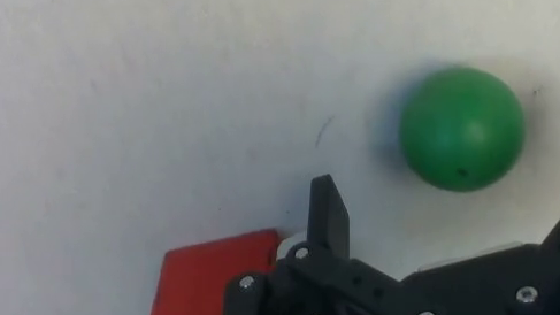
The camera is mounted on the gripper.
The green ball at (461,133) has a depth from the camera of 9in.
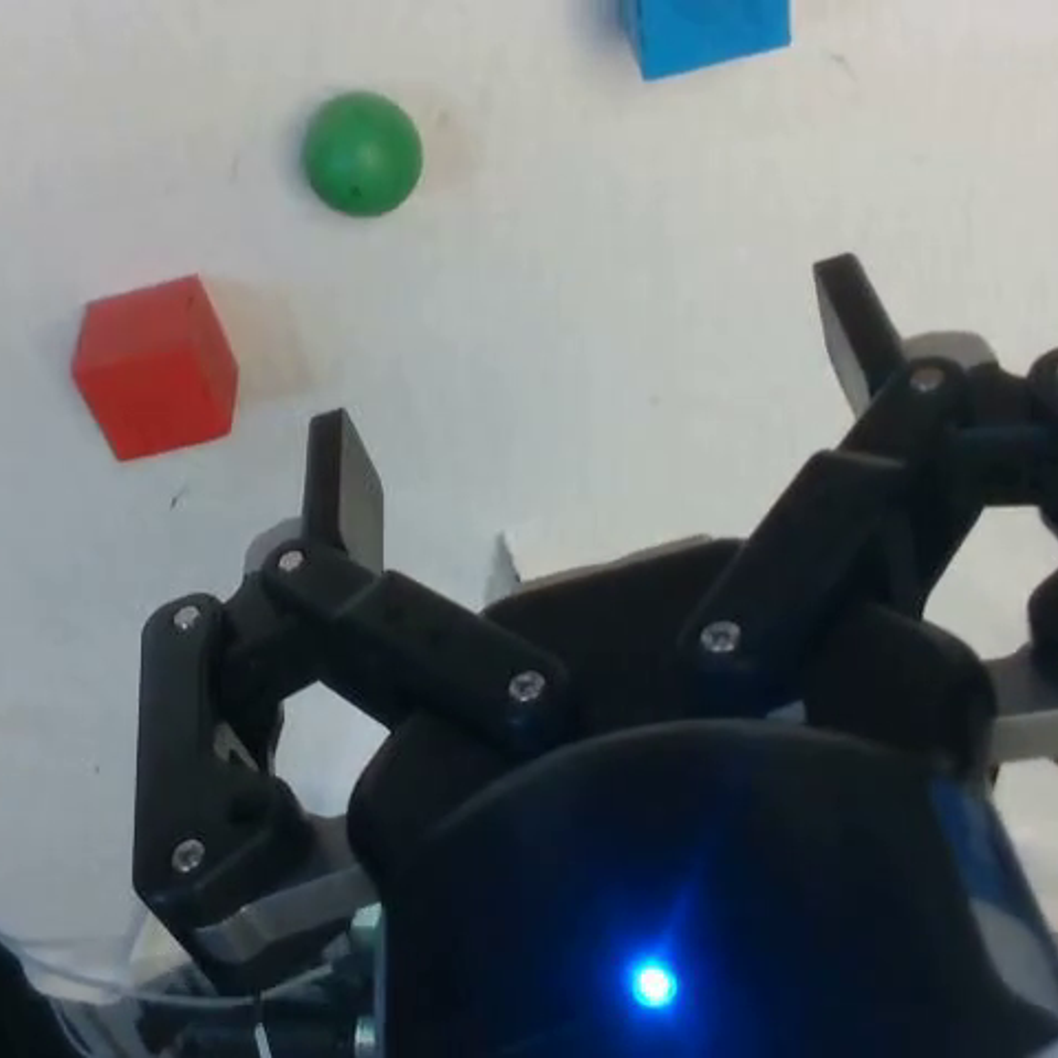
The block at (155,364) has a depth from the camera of 21in.
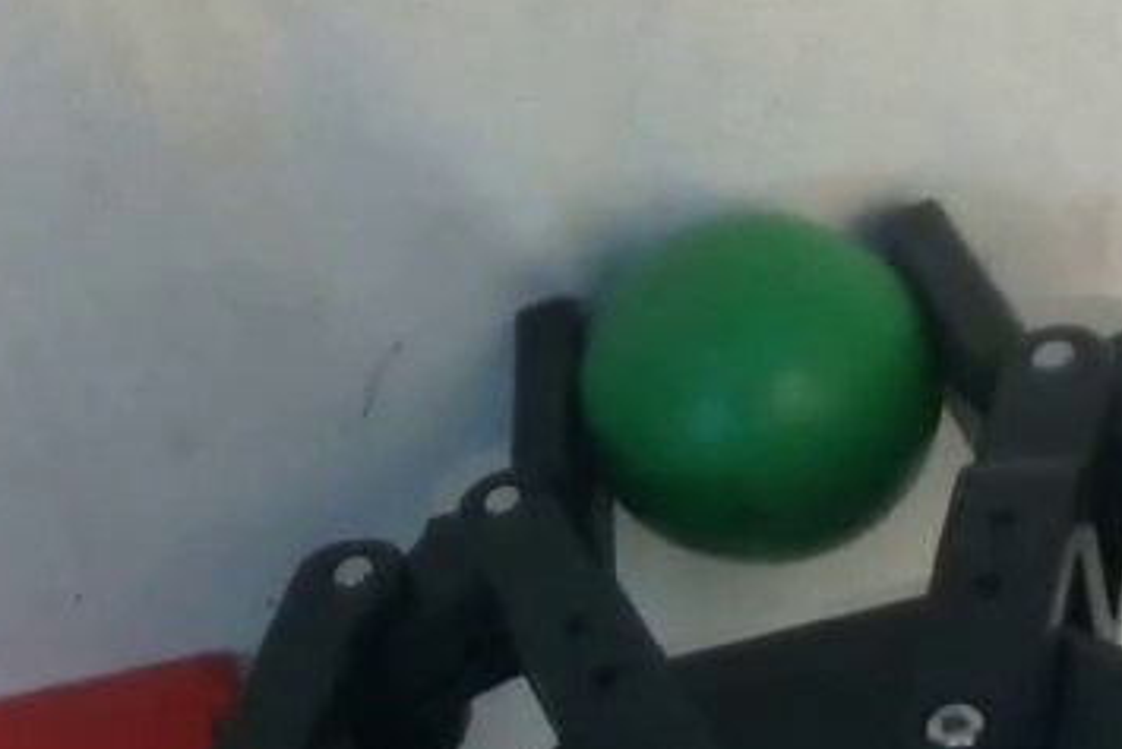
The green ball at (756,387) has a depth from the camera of 9in.
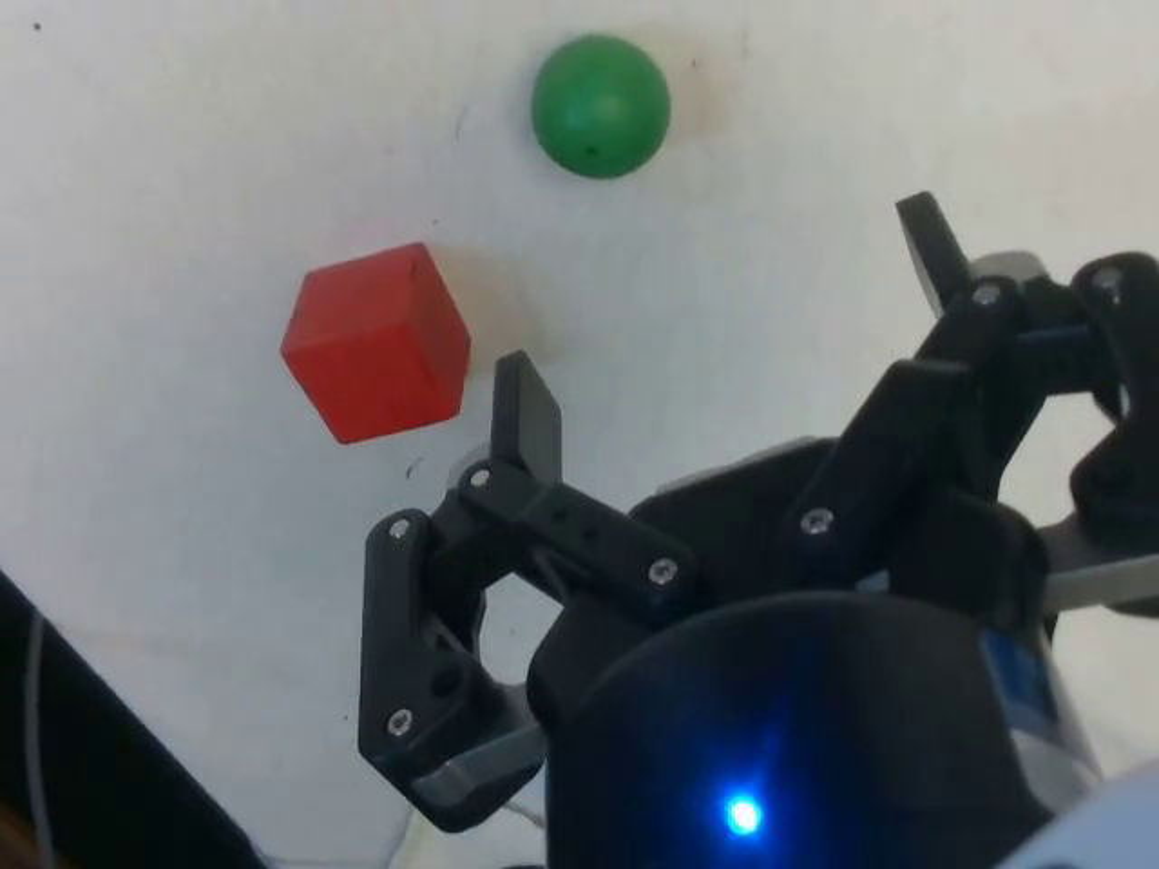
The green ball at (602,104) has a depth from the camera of 13in.
